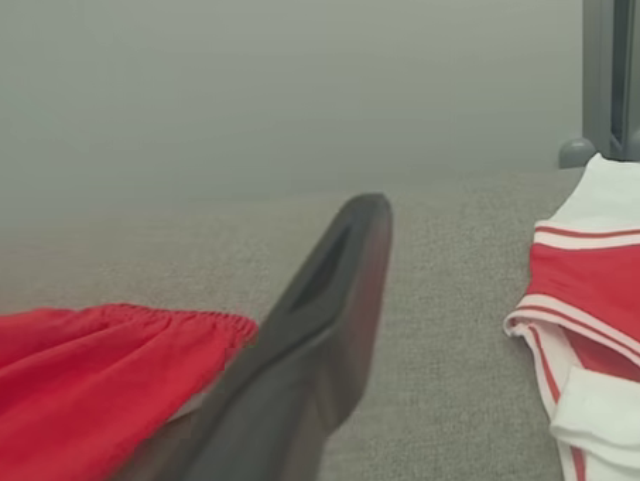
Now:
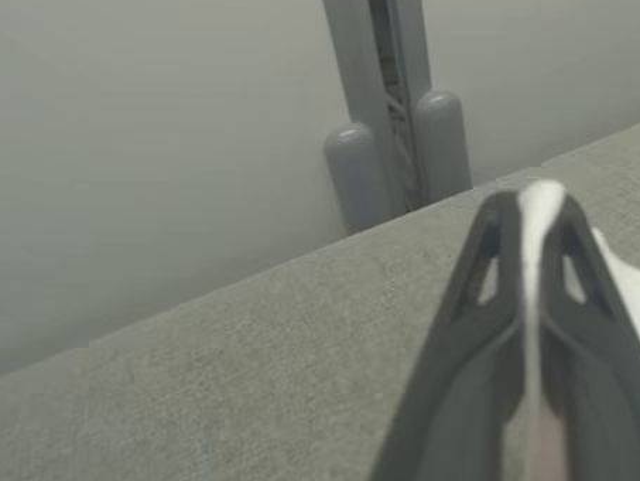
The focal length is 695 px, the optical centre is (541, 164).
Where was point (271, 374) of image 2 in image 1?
[519, 206]
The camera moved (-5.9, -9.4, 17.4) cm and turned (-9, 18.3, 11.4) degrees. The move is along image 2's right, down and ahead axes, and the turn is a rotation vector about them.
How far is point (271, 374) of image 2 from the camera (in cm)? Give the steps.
Match in image 1: (519, 206)
Lens distortion: small
With the camera's turn undone = (519, 206) rotated by (9, -18.3, -11.4) degrees = (286, 123)
Disparity in y = 123 - 374 = -251 px
Pixels from centre = 123 - 164 = -41 px
Depth = (focal length * move down - pixels from centre * move ahead) / disparity = (695 * (-9.4) - (-41) * 17.4) / (-251) = (-6533 - (-713.4)) / (-251) = -5819.6 / (-251) = 23.2 cm
